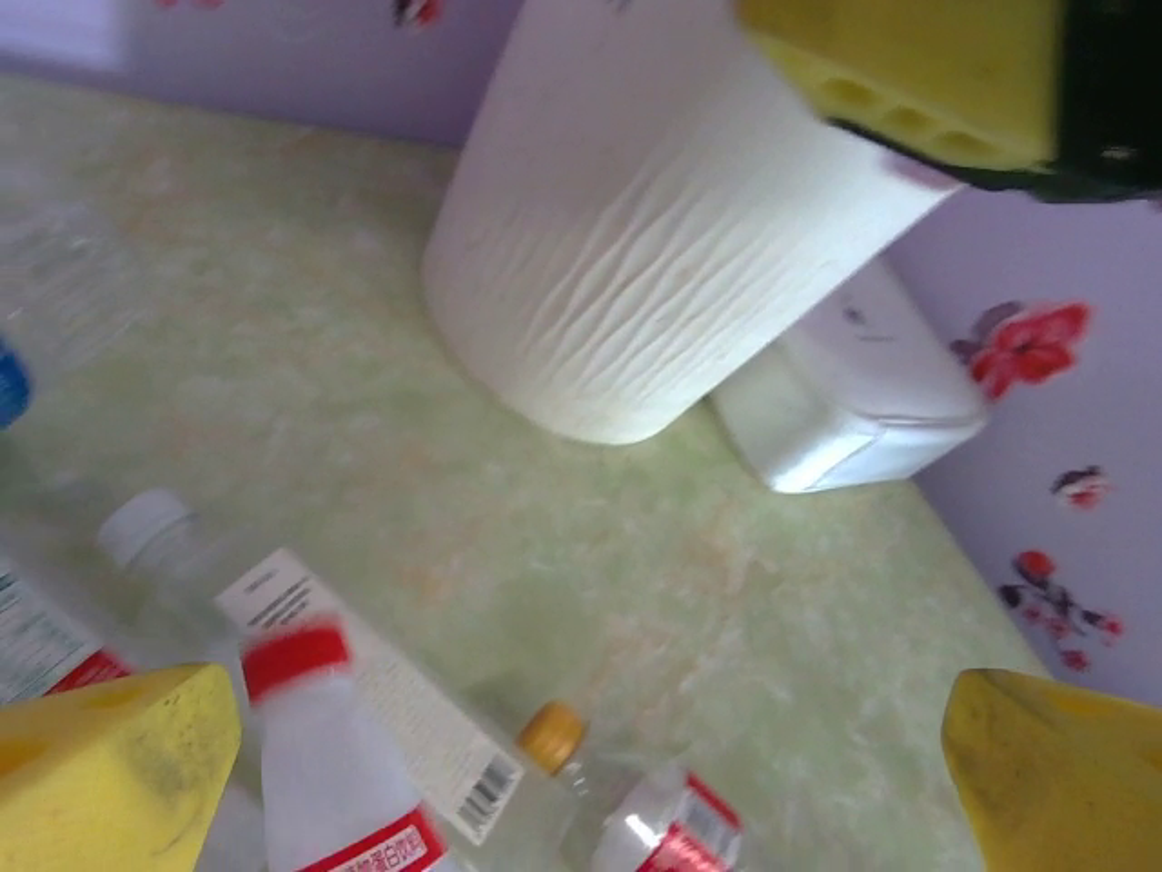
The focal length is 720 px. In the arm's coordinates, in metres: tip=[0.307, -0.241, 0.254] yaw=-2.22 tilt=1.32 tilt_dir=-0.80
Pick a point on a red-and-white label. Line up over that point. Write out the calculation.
Red-and-white label: pixel (703, 836)
Going straight down, the gripper lands at: (323, 864)
Offset right in the picture ~ 0.155 m
Offset up in the picture ~ 0.039 m
Picture right, in the arm's axes = (cos(yaw), sin(yaw)) = (cos(-2.22), sin(-2.22)) = (-0.605, -0.797)
Picture up, in the arm's axes = (-sin(yaw), cos(yaw)) = (0.797, -0.605)
Move = offset right * picture right + offset up * picture up = 0.155 * (-0.605, -0.797) + 0.039 * (0.797, -0.605) = (-0.063, -0.147) m
Goal = tip + move = (0.307, -0.241) + (-0.063, -0.147) = (0.244, -0.388) m
Distance to move = sqrt((-0.063)**2 + (-0.147)**2) = 0.160 m
Lined up to begin with (within 0.02 m)? 0.160 >= 0.02, so no
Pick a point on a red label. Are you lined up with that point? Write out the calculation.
Red label: pixel (409, 845)
Going straight down, the gripper lands at: (323, 864)
Offset right in the picture ~ 0.019 m
Offset up in the picture ~ 0.006 m
Picture right, in the arm's axes = (cos(yaw), sin(yaw)) = (cos(-2.22), sin(-2.22)) = (-0.605, -0.797)
Picture up, in the arm's axes = (-sin(yaw), cos(yaw)) = (0.797, -0.605)
Move = offset right * picture right + offset up * picture up = 0.019 * (-0.605, -0.797) + 0.006 * (0.797, -0.605) = (-0.007, -0.019) m
Goal = tip + move = (0.307, -0.241) + (-0.007, -0.019) = (0.300, -0.260) m
Distance to move = sqrt((-0.007)**2 + (-0.019)**2) = 0.02025 m
Lined up (within 0.02 m)? 0.02025 >= 0.02, so no
